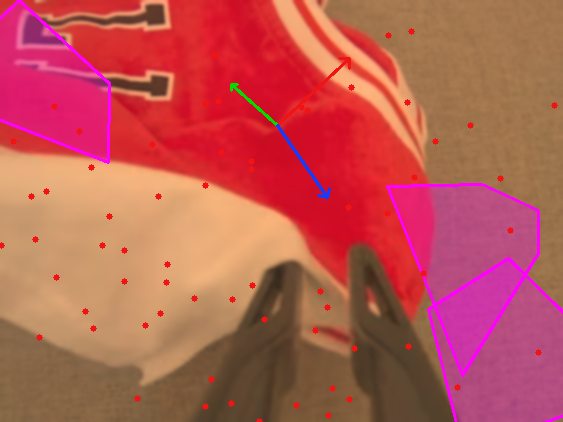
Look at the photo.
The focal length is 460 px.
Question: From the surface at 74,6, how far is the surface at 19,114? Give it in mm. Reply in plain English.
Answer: 63 millimetres

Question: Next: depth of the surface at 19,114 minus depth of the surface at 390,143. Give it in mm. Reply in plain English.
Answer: Roughly 24 millimetres farther from the camera.

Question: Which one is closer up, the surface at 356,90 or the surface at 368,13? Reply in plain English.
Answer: The surface at 356,90, I think.

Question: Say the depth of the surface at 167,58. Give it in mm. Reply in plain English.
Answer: That's 204 millimetres.

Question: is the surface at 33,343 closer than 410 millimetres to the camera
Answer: yes

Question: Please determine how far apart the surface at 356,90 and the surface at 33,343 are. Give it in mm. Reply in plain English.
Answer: Roughly 151 millimetres.

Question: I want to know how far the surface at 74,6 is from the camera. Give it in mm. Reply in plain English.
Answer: Its depth is about 210 millimetres.

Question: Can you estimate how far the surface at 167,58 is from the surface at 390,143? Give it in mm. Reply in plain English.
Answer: Roughly 107 millimetres.

